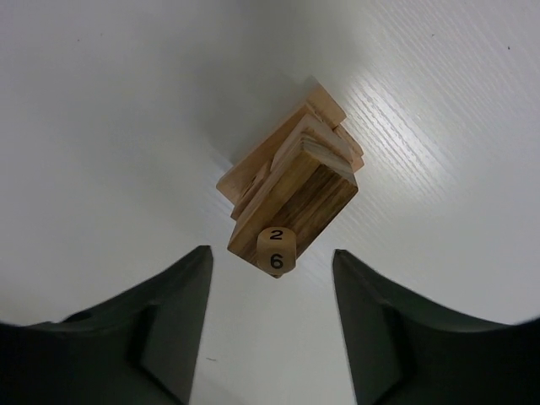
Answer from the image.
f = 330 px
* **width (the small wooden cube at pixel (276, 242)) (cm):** 1.7
